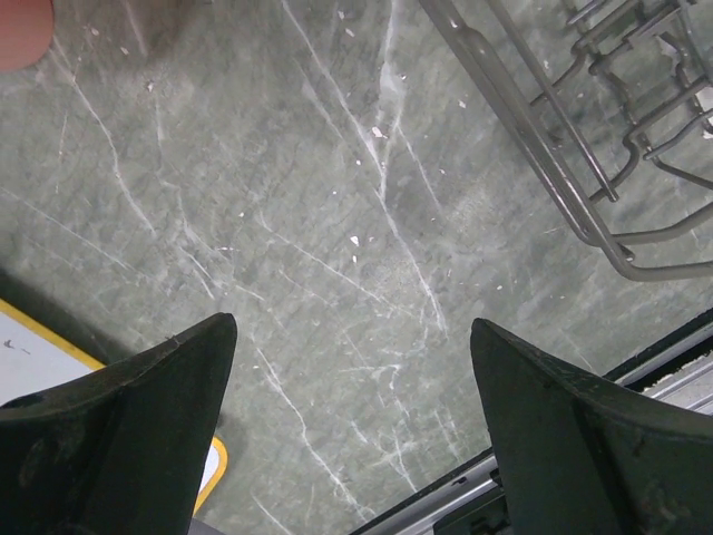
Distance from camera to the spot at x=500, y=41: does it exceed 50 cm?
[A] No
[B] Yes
A
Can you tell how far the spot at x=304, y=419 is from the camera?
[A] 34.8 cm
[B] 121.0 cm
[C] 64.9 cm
A
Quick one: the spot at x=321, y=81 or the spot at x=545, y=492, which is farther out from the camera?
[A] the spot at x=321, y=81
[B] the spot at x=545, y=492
A
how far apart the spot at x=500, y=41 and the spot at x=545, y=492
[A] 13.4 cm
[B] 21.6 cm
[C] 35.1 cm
B
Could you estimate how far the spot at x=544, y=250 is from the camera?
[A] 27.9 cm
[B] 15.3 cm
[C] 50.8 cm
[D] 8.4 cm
A
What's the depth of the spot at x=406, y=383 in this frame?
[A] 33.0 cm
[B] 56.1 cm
A
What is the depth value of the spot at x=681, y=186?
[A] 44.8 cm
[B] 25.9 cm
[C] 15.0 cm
B
